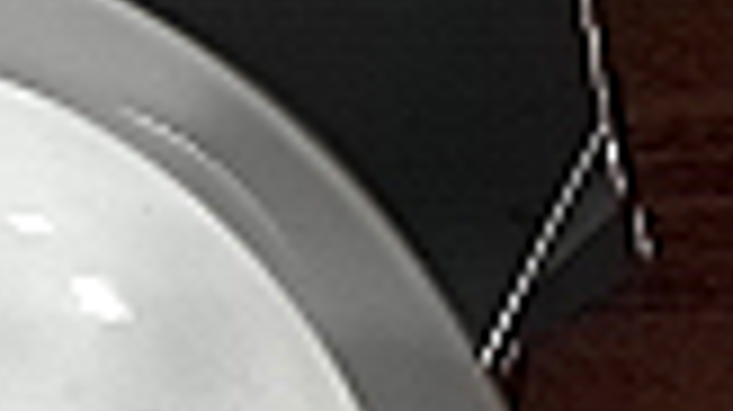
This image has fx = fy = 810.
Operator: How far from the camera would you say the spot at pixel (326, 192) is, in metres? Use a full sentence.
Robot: The camera is separated from the spot at pixel (326, 192) by 0.122 metres.
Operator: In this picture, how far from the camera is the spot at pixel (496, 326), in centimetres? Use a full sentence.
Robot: From the viewpoint of this photo, the spot at pixel (496, 326) is 39.9 centimetres away.
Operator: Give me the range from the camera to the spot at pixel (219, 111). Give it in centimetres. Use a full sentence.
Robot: In this image, the depth of the spot at pixel (219, 111) is roughly 12.3 centimetres.
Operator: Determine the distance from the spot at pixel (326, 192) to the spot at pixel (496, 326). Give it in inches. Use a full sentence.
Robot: A string stretched from the spot at pixel (326, 192) to the spot at pixel (496, 326) would measure 11.5 inches.
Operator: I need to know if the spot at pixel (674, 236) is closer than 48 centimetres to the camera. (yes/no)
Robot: no
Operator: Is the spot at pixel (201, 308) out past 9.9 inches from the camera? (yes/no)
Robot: no
